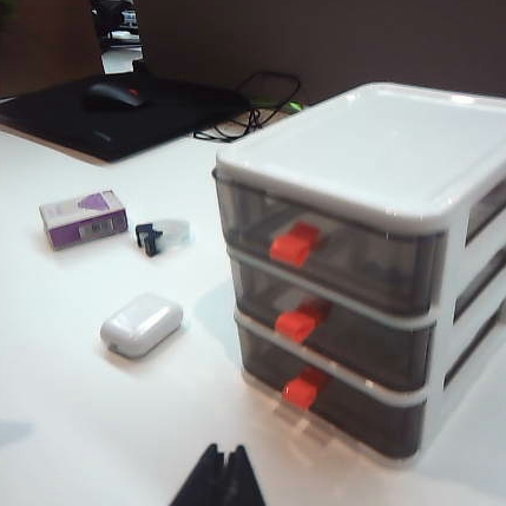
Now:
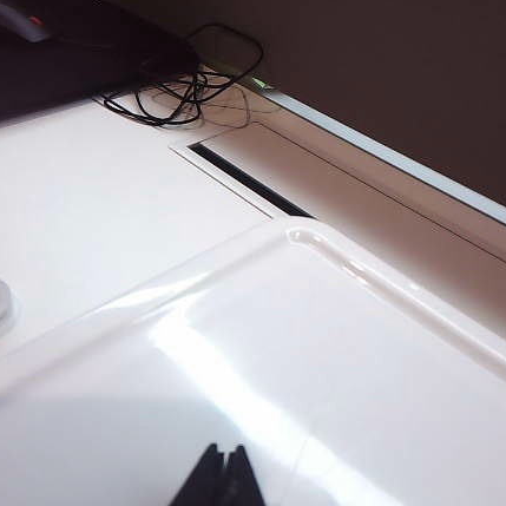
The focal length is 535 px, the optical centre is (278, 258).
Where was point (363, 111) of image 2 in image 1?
hidden
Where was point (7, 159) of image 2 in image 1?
[145, 172]
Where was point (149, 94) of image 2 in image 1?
[223, 127]
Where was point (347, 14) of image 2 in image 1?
[357, 39]
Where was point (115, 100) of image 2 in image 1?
[202, 132]
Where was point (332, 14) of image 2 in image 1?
[346, 42]
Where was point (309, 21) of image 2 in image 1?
[331, 51]
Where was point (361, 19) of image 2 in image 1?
[368, 40]
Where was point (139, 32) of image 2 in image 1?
[203, 91]
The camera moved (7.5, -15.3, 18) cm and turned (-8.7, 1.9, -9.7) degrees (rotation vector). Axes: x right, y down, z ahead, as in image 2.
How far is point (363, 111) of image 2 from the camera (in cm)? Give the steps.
Same point in image 1: hidden, so can't triangulate
Depth ≈ 51.1 cm
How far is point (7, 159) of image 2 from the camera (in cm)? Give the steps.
Same point in image 1: (145, 172)
Lens distortion: small
With the camera's turn undone = (145, 172) rotated by (8.7, -1.9, 9.7) degrees = (145, 61)
Shift in x = 145 − 7 = 138 px
Pixels from centre = 145 − 278 = -133 px
Depth = (focal length × move right − pixels from centre × move ahead) / shift = (535 × 7.5 − (-133) × 18) / 138 = (4012.5 − (-2394)) / 138 = 6406.5 / 138 = 46.4 cm
